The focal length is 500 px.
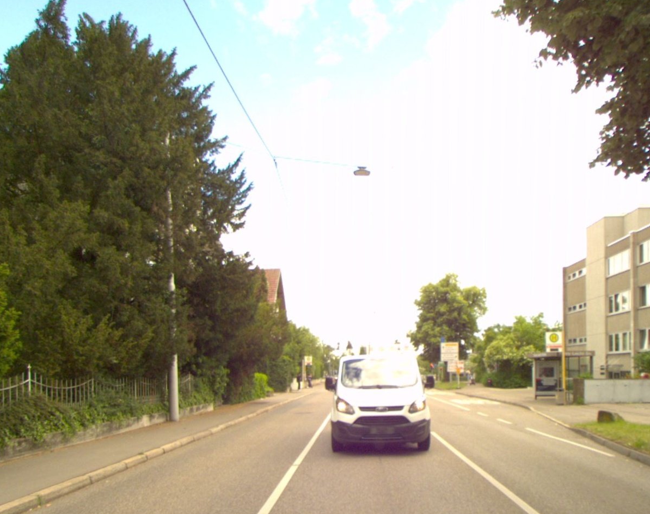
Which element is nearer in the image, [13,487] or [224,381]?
[13,487]

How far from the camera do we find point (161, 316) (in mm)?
14829

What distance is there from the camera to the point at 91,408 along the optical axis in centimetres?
1134

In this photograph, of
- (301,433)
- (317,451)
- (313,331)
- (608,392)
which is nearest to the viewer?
(317,451)

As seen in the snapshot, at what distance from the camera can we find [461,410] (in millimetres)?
22099

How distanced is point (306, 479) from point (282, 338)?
693 inches

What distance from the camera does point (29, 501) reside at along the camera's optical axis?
20.6 feet

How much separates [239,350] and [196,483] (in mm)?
16042

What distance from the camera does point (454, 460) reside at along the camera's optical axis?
8918mm

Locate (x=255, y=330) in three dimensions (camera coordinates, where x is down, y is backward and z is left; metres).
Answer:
(3.35, -22.60, 3.13)

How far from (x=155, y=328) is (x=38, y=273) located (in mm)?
4243

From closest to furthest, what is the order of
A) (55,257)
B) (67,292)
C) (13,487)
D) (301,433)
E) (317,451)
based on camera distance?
(13,487) < (317,451) < (55,257) < (67,292) < (301,433)

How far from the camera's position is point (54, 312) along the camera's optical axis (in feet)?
36.7

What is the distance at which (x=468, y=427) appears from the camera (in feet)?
49.1

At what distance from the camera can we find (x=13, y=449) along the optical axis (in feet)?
28.1

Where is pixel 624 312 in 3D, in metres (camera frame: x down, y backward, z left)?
(4.29, -38.28, -24.12)

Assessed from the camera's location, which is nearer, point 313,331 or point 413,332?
point 413,332

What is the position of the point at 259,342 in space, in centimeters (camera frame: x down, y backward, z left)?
(401, -2311, 299)

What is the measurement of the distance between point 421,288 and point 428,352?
9.23m

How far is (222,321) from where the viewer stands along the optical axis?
66.8 ft

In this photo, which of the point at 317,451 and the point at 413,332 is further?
the point at 413,332

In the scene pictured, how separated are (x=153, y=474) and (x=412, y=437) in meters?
4.84

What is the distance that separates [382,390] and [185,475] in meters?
4.13
